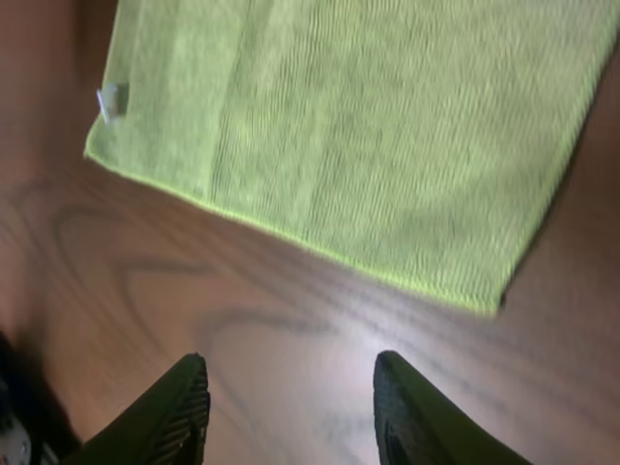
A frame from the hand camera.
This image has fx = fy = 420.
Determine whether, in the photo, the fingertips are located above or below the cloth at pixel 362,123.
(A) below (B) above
(A) below
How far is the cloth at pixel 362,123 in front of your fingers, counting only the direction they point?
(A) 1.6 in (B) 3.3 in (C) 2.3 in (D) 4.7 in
(D) 4.7 in
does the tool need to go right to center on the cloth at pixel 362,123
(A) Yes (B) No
(A) Yes
